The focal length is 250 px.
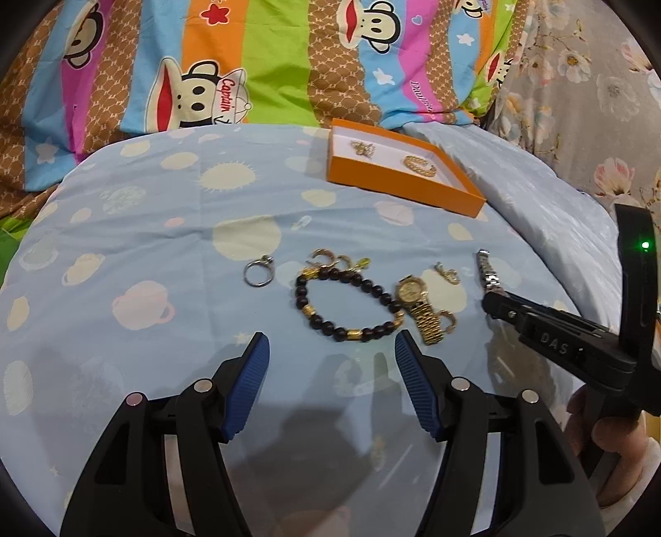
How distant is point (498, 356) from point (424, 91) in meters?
0.730

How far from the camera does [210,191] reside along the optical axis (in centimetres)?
22.2

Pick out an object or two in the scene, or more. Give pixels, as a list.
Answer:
- silver ring (257, 270)

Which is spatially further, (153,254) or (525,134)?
(525,134)

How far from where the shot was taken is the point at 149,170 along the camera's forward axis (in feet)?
0.760

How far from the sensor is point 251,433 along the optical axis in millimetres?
101

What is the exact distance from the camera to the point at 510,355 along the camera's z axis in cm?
16.1

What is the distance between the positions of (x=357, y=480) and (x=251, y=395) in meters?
0.070

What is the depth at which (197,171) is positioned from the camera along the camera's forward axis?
0.245m

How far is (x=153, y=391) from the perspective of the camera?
3.92 inches

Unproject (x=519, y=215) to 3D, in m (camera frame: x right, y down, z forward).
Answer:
(0.295, -0.084, 0.310)

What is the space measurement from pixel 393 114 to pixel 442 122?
0.222m

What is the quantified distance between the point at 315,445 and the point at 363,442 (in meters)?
0.025

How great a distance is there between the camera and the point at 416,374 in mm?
88

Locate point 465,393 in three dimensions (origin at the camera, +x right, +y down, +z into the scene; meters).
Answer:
(0.044, 0.040, 0.067)

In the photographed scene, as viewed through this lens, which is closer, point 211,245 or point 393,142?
point 211,245

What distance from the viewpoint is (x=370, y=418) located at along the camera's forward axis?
11.8 centimetres

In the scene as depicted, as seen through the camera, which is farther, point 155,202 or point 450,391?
point 155,202
